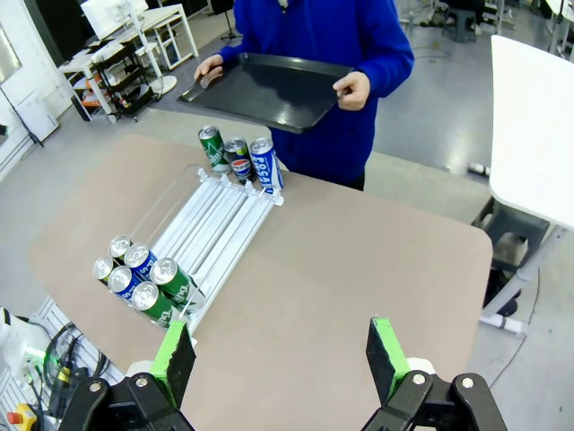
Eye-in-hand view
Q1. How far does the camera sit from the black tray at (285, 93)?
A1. 0.711 meters

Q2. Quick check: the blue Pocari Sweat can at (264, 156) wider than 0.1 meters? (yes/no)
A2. no

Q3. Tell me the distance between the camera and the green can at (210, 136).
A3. 0.732 meters

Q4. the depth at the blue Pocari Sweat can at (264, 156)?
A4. 0.677 meters

